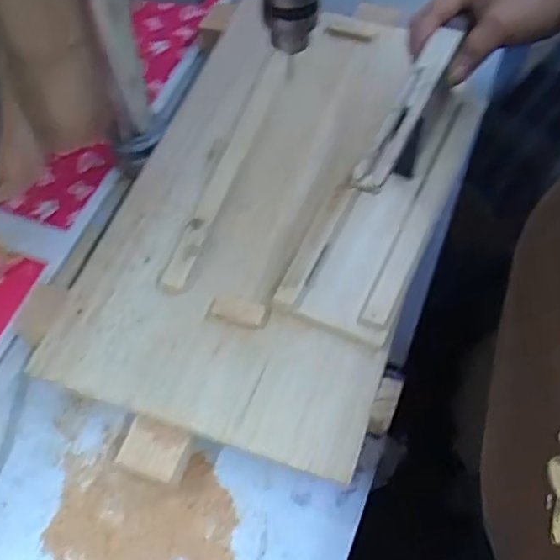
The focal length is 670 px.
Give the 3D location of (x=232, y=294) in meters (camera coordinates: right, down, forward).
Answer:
(-0.031, 0.010, 0.438)

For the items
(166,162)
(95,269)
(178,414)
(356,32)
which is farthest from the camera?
(356,32)

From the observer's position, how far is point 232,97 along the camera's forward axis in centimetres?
54.3

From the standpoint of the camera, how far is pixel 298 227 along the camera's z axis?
1.527ft

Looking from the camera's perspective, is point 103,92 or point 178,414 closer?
point 178,414

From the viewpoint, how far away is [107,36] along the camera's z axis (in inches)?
18.85

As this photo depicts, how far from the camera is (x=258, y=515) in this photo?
1.311ft

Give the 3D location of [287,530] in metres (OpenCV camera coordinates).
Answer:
(0.004, 0.148, 0.396)

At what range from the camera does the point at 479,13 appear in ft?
1.509

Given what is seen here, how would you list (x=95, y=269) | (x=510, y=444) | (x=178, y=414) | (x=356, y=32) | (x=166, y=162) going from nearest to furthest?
(x=510, y=444) < (x=178, y=414) < (x=95, y=269) < (x=166, y=162) < (x=356, y=32)

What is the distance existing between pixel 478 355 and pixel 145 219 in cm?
26.8

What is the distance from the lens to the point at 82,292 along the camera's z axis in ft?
1.465

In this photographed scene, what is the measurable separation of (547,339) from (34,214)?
1.286ft

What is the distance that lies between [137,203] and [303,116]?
0.151m

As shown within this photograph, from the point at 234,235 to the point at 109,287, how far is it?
9.1cm

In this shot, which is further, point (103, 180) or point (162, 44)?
point (162, 44)

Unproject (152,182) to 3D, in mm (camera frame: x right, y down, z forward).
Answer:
(-95, -73, 495)

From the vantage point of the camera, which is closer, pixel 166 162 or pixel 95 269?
pixel 95 269

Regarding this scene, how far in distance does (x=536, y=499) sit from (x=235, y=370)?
0.652 ft

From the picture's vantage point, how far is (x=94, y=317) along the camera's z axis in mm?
434

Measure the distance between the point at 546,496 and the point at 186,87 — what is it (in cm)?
42.7

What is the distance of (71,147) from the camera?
21.81 inches

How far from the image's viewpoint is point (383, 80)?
1.790 ft
